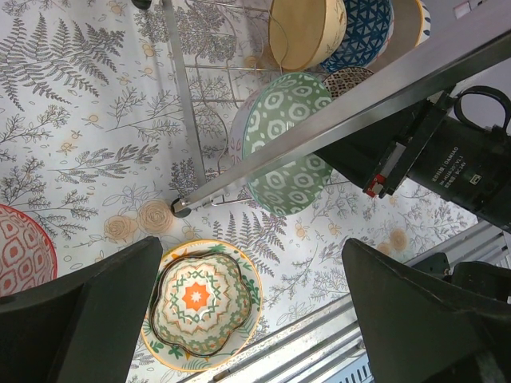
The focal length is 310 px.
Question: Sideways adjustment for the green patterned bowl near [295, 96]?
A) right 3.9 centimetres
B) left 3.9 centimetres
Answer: A

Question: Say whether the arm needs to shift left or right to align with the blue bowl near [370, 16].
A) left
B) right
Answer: B

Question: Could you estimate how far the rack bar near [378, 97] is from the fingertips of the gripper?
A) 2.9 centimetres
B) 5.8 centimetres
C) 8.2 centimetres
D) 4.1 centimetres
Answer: C

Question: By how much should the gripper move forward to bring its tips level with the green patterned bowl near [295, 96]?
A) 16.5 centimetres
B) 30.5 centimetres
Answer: A

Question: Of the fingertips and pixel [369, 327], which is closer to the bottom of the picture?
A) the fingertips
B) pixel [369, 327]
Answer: B

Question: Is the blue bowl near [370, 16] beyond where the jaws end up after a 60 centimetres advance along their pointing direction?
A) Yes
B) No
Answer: B

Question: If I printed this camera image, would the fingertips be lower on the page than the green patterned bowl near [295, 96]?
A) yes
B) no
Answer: A

